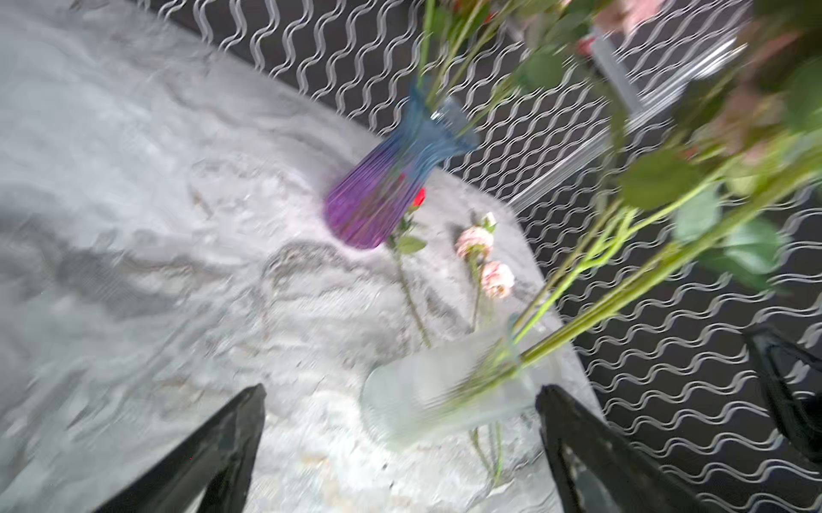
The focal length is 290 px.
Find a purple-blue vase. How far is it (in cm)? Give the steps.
Position in the image: (366, 204)
Endpoints: (346, 244), (455, 101)
Span in the image = sqrt((455 - 346)^2 + (244 - 101)^2) = 180 px
Physical span ≈ 22.6 cm
Depth = focal length * physical span / span in the image = 290 * 22.6 / 180 = 36.4 cm
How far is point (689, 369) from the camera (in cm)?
58.5
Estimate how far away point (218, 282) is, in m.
0.296
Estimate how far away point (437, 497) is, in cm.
32.6
